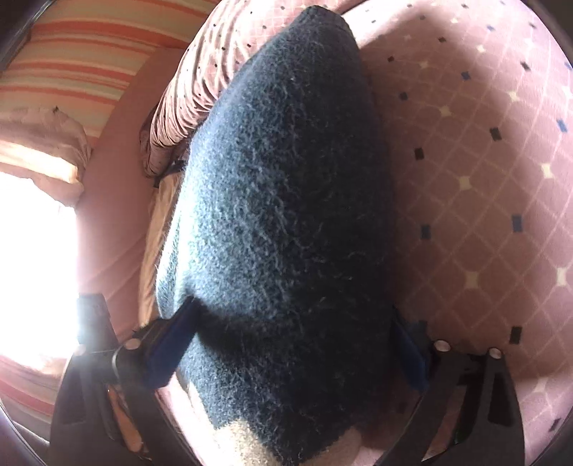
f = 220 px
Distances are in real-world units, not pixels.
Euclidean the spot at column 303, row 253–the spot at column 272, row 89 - 3 in.
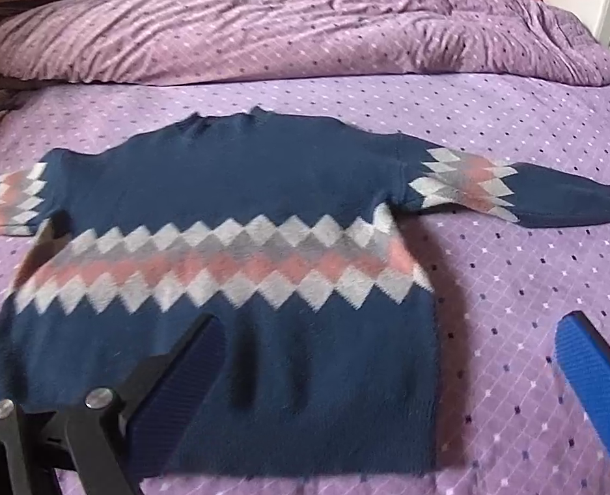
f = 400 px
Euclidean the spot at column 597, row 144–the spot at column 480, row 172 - 12 in.
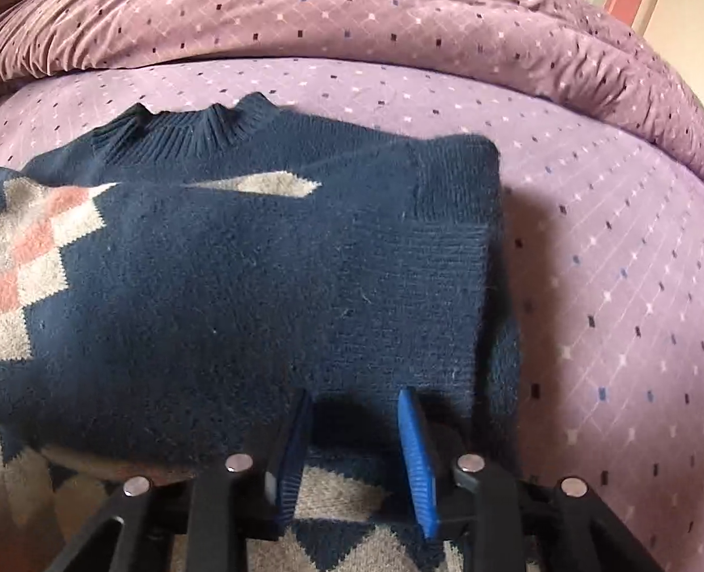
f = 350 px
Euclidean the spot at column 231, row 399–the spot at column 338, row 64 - 15 in.
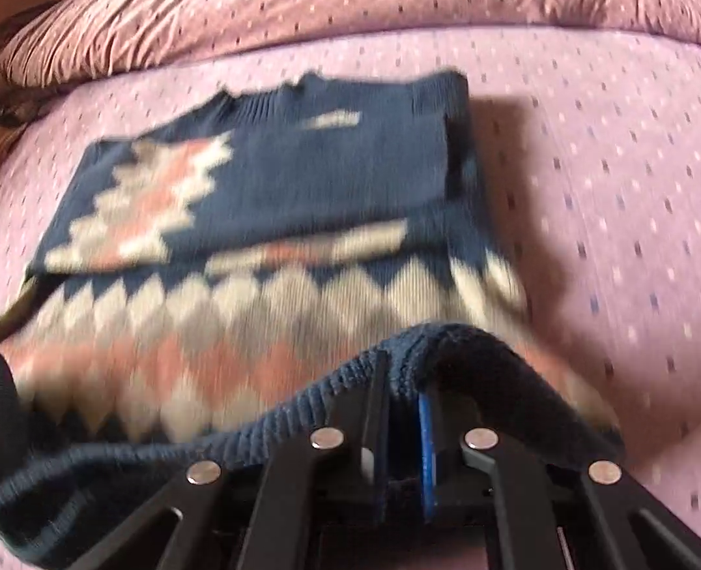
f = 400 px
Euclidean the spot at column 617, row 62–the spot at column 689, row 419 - 19 in.
